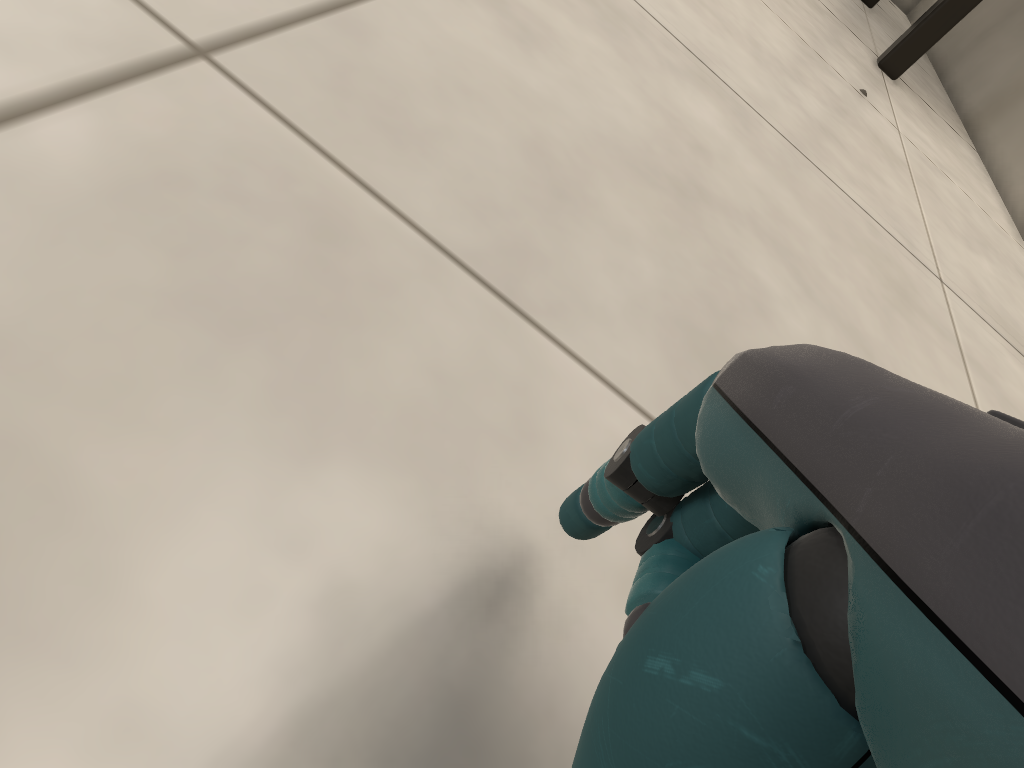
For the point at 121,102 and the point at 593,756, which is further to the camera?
the point at 121,102

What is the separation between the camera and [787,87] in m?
0.82

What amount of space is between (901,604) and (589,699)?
16.1 cm

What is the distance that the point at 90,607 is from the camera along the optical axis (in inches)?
5.90

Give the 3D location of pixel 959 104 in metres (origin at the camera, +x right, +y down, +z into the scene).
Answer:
(1.101, -0.688, 1.751)

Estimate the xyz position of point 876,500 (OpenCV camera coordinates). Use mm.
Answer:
(38, 12, 74)

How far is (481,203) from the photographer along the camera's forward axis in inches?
12.65

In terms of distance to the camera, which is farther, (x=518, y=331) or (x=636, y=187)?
(x=636, y=187)

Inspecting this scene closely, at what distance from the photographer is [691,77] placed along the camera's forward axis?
2.041 ft

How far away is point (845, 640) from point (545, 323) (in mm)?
232

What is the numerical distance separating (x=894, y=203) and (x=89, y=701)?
867mm

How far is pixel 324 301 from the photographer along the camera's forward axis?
0.23 metres

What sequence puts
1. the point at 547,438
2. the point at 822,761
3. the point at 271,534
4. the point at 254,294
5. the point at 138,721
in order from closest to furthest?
1. the point at 822,761
2. the point at 138,721
3. the point at 271,534
4. the point at 254,294
5. the point at 547,438

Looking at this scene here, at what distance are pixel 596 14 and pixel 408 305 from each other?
0.43 metres

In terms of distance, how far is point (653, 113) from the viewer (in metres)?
0.52

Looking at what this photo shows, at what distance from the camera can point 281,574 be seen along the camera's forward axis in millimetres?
176

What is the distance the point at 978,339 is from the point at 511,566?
0.64 meters

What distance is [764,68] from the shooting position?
0.81 metres

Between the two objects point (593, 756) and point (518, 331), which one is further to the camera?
point (518, 331)

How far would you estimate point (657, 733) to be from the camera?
3.13 inches

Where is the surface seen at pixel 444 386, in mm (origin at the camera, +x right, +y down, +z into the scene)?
(-23, 1, 244)

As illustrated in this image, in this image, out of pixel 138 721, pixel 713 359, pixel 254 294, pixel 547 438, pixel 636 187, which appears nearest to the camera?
pixel 138 721

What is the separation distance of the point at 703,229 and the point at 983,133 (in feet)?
4.88
